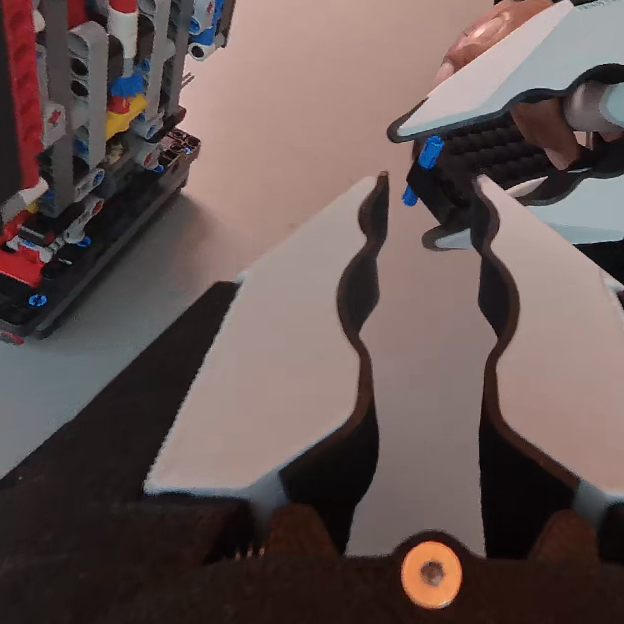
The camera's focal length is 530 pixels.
**Ranking pixel x=10, y=606 and pixel x=167, y=181 by distance from the camera, which comes out farther? Use a full sentence.**
Comparing pixel x=10, y=606 with pixel x=167, y=181, the object at greater depth is pixel x=167, y=181.

**Quick one: depth of pixel x=523, y=268? Use a full sentence.**
The z-distance from the camera to pixel x=523, y=268 is 9.3 cm.

**Estimate the distance from the camera to pixel x=604, y=365. Use a full sentence.**
The depth of pixel x=604, y=365 is 7.3 cm.

**Which is nearest the camera out of pixel x=206, y=131 and pixel x=427, y=524? Use a full sentence.**
Depth-wise, of pixel x=206, y=131 and pixel x=427, y=524, the nearer is pixel x=427, y=524.

**how far away is pixel x=448, y=165 from the camera in this shot
Use a full sentence.**
Pixel x=448, y=165 has a depth from the camera of 32.7 cm.

**How far off is pixel x=448, y=165 from pixel x=604, y=365? Use a full sentence.**
Between pixel x=604, y=365 and pixel x=448, y=165, the distance is 27.9 cm.

